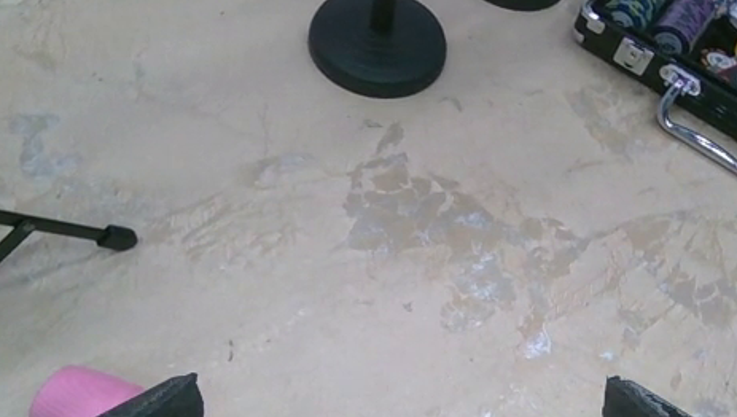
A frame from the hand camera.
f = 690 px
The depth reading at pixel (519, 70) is 576 millimetres.
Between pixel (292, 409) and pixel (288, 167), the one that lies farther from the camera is pixel (288, 167).
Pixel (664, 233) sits 496 millimetres from the camera.
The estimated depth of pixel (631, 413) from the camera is 119 millimetres.
